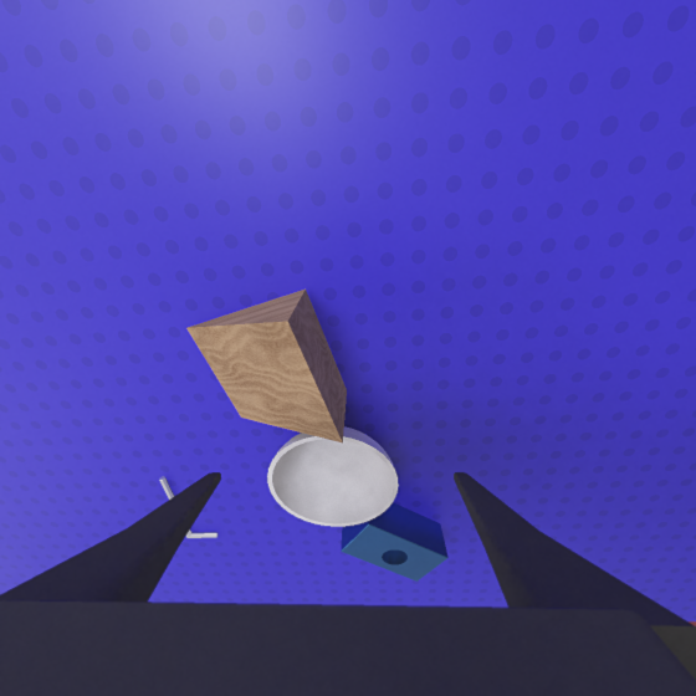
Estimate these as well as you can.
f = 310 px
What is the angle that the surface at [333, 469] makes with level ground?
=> ~0 degrees
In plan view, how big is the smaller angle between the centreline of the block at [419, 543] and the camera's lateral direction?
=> ~31 degrees
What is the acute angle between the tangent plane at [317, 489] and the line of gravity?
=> ~45 degrees
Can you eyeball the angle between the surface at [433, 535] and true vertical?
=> ~0 degrees
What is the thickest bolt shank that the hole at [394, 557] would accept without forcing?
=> ~2.0 cm
